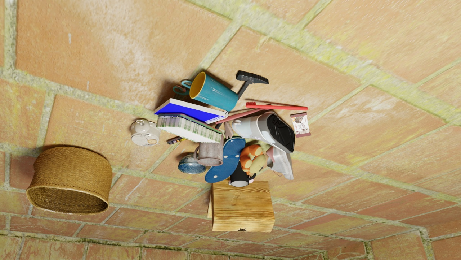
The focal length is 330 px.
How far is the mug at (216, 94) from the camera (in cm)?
92.3
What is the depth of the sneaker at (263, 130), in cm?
114.2
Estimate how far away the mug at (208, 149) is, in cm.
118.9
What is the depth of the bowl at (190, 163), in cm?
134.0
